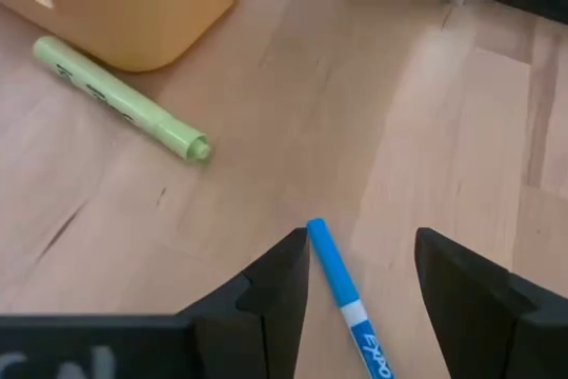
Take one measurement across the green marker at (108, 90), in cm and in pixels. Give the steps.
Real size ~ 12.3 cm
Edges: (35, 42), (208, 155)
Apparent size = sqrt((208 - 35)**2 + (155 - 42)**2) = 207 px
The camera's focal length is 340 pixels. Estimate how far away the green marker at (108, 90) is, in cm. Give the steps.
Distance from the camera = focal length * real size / apparent size = 340 * 12.3 / 207 = 20.2 cm
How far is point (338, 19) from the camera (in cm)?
25.8
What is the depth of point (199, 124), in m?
0.210
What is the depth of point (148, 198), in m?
0.189
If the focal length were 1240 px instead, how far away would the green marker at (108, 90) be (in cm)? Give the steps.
Distance from the camera = focal length * real size / apparent size = 1240 * 12.3 / 207 = 73.7 cm
